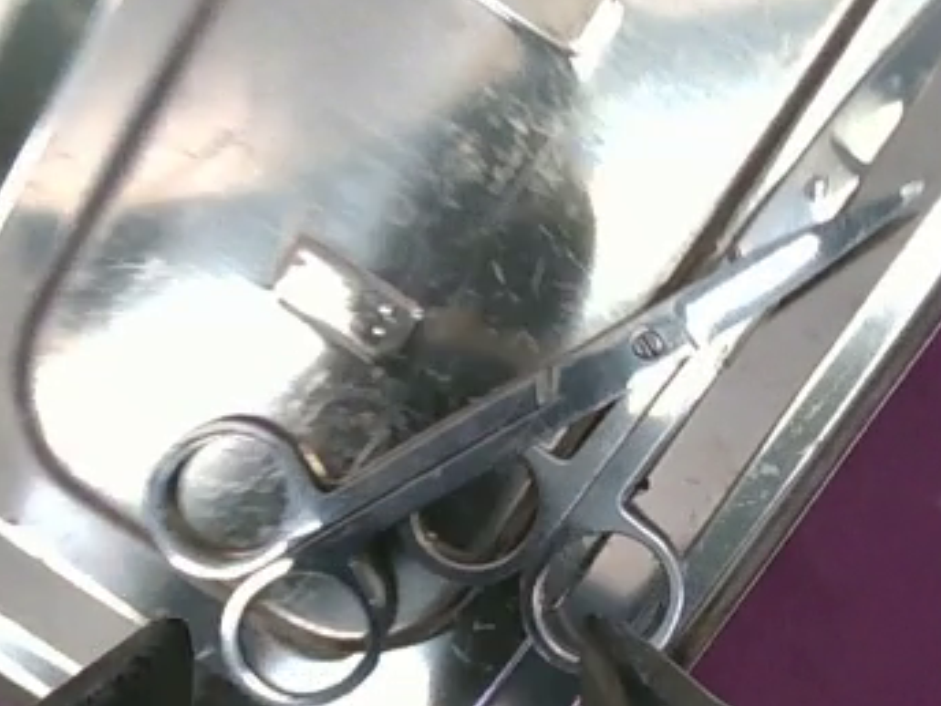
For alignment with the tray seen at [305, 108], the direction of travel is left.
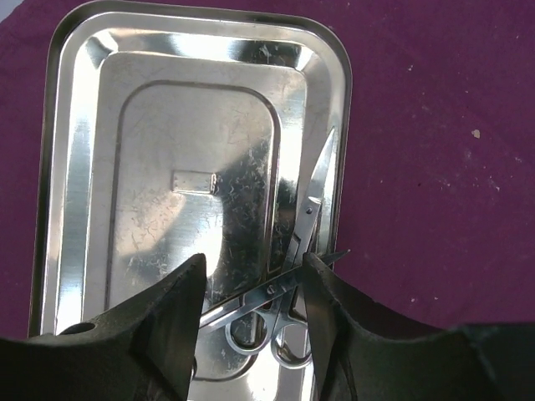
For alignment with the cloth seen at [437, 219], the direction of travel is right.
